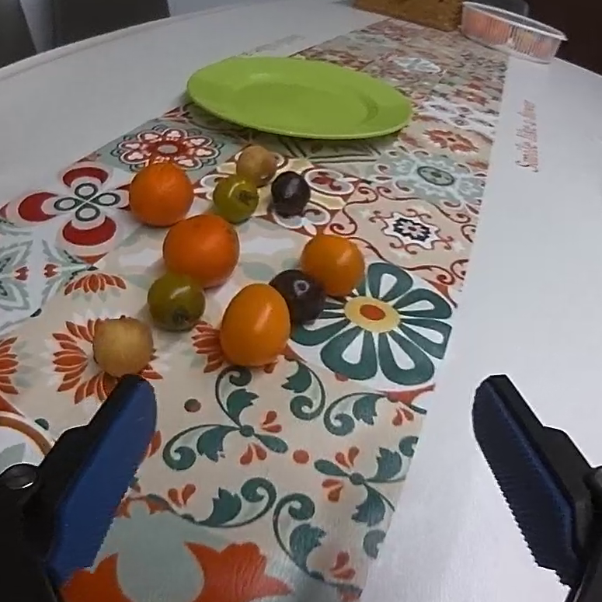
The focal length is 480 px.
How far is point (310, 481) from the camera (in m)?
0.17
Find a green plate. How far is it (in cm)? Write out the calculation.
Position in the image: (297, 97)
Edge pixels: (187, 85), (412, 110)
Size in pixels = √((412 - 187)² + (110 - 85)²) = 226 px
Physical size ≈ 22.0 cm
Depth = focal length × physical size / size in pixels = 480 × 22.0 / 226 = 46.7 cm
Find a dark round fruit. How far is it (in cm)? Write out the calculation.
Position in the image: (305, 297)
Edge pixels: (288, 270), (314, 318)
Size in pixels = √((314 - 288)² + (318 - 270)²) = 55 px
Physical size ≈ 2.6 cm
Depth = focal length × physical size / size in pixels = 480 × 2.6 / 55 = 22.7 cm
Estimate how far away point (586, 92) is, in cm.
81.8
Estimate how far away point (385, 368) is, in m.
0.22
